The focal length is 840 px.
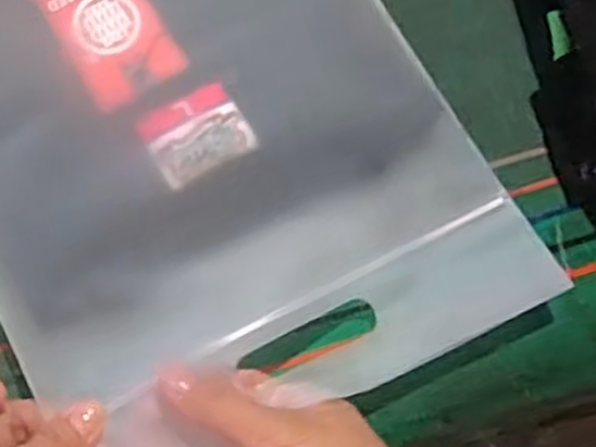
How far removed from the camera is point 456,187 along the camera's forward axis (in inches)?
16.99

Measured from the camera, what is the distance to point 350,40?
17.17 inches

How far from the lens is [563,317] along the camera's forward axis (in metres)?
0.440

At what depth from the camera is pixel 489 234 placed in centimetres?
42.7

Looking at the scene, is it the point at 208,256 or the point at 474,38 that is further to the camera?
the point at 474,38

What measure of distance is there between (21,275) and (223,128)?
118 millimetres

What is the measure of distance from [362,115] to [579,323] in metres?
0.146

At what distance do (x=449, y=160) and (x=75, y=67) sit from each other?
0.629 feet

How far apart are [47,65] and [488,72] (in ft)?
0.760

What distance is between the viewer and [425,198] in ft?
1.412

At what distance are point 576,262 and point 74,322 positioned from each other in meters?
0.250

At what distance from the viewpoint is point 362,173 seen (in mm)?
430

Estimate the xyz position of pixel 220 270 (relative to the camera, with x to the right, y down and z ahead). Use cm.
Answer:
(-3.9, 2.2, 40.5)

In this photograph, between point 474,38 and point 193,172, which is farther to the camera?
point 474,38

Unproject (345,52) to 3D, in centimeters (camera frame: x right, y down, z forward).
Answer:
(2.3, -8.9, 43.5)

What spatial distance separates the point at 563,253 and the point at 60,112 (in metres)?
0.261

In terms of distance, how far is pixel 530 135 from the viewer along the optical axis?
1.502ft

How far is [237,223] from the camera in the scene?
0.410m

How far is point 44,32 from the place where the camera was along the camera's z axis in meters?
0.396

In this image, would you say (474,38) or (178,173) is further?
(474,38)

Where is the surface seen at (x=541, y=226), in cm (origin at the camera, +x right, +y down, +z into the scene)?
(12.0, 0.0, 45.0)
